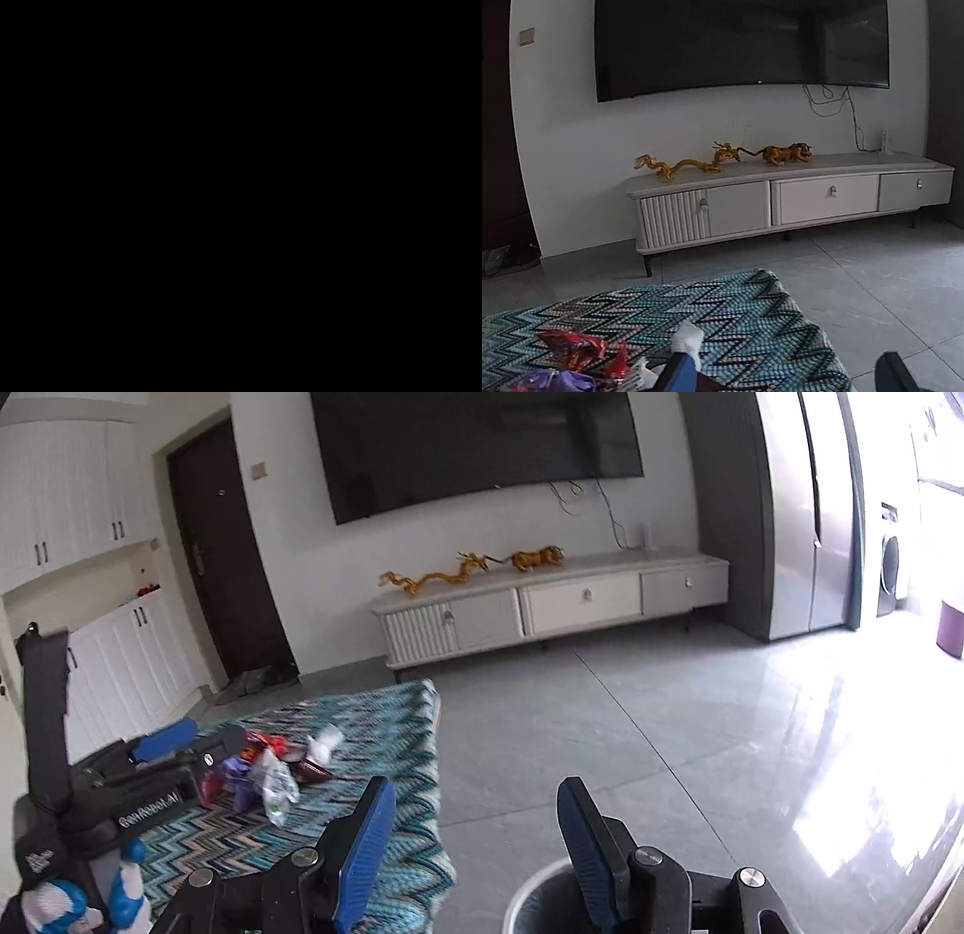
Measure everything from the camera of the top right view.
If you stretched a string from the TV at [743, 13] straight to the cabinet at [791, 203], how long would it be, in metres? Somewhere around 1.000 m.
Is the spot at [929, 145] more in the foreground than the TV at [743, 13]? no
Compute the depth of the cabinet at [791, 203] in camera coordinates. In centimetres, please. About 162.7 cm.
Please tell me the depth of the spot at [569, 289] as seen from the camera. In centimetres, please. Close to 151.0 cm.
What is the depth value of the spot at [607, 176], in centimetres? That's 169.2 cm.
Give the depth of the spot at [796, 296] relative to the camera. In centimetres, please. Depth: 128.8 cm.
